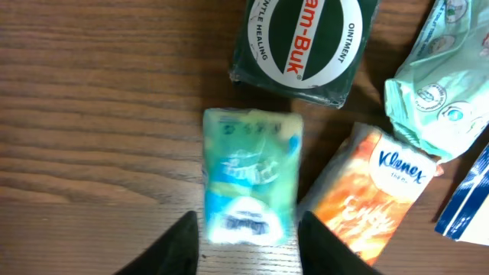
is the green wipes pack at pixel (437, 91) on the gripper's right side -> Yes
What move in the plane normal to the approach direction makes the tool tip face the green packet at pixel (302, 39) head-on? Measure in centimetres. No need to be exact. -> right by 3, up by 6
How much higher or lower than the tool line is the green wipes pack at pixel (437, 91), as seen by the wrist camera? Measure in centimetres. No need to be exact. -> up by 4
